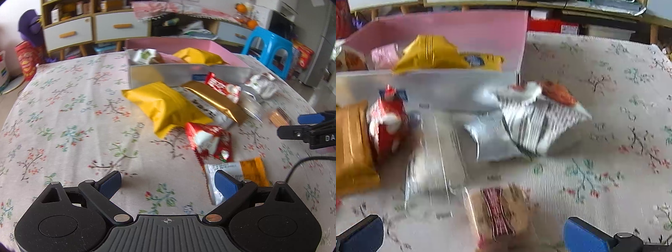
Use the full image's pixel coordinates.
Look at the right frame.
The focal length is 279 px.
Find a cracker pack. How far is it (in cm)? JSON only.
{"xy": [497, 213], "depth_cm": 16.6}
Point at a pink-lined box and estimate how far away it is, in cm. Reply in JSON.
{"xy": [420, 90], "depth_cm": 26.1}
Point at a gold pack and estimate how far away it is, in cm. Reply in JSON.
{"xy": [349, 146], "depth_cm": 20.6}
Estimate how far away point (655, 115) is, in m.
0.26
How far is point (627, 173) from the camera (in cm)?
20.9
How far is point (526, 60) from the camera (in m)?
0.35
